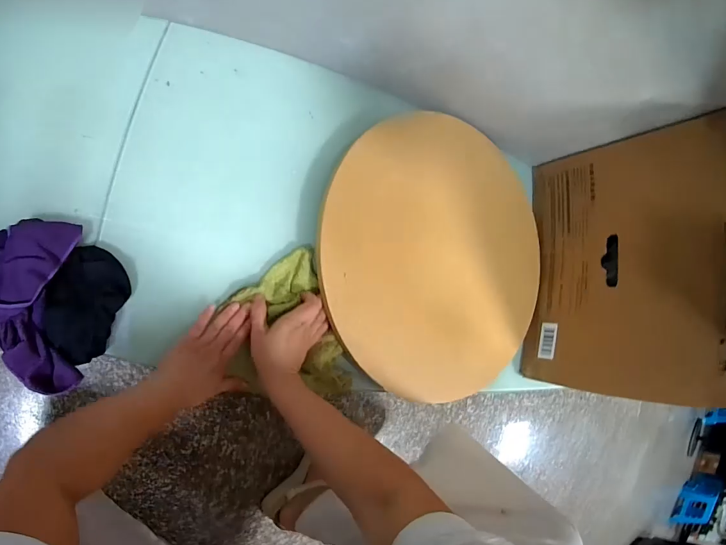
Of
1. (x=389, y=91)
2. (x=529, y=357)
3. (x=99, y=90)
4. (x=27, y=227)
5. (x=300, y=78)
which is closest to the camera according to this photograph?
(x=27, y=227)

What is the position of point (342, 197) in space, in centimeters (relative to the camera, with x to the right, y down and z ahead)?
(-2.7, -10.2, 53.7)

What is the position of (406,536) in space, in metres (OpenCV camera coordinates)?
(0.045, 0.219, 0.274)

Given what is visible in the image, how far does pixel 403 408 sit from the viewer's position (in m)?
0.727

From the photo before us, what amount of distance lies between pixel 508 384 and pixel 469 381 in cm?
9.1

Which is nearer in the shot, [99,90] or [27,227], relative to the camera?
[27,227]

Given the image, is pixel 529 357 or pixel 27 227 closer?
pixel 27 227

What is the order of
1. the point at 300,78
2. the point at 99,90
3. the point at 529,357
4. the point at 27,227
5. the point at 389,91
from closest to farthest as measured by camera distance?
the point at 27,227
the point at 99,90
the point at 300,78
the point at 389,91
the point at 529,357

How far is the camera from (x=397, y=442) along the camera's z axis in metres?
0.720

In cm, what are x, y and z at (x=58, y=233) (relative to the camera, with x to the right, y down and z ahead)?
(-36.4, -4.2, 37.0)

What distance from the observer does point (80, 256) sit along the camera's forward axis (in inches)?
15.31

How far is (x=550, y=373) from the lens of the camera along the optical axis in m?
0.702

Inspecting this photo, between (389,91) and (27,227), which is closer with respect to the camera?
(27,227)

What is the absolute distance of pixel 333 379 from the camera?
54.6 centimetres

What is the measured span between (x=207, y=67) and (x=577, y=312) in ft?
2.517

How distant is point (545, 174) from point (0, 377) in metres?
1.087

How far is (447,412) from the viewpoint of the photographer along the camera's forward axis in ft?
2.562

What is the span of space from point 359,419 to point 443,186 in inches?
16.64

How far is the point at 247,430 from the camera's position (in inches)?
23.10

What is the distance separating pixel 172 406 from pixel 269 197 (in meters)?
0.303

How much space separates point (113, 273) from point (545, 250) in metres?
0.768

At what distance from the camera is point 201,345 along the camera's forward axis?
446 mm

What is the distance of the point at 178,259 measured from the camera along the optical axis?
1.529 feet
